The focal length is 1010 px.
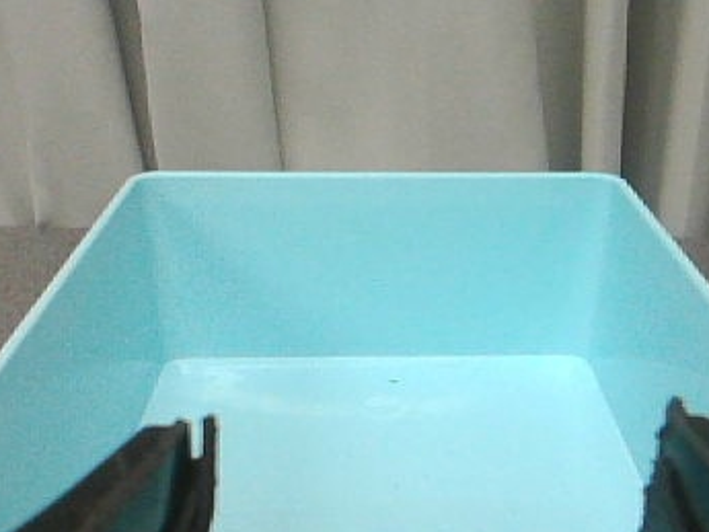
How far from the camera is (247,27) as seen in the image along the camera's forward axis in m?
0.638

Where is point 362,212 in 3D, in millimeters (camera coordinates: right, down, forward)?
(4, -26, 494)

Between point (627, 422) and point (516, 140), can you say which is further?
point (516, 140)

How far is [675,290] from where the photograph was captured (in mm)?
382

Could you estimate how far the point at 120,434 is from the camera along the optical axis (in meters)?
0.441

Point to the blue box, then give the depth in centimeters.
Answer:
(383, 420), 47.0 centimeters

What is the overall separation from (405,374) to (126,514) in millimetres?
418

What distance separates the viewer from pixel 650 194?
0.709m

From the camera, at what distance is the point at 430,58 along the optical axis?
65.2 cm

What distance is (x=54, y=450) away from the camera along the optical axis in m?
0.360

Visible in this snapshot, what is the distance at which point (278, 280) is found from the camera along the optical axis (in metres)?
0.508

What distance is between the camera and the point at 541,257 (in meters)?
0.500

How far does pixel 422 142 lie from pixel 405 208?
0.195 m

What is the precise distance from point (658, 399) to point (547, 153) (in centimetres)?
31.8

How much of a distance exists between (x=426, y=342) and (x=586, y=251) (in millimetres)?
95

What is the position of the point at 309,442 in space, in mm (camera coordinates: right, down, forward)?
(-20, 79, 454)

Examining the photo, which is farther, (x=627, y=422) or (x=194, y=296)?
(x=194, y=296)

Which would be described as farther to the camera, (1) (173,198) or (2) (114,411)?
(1) (173,198)
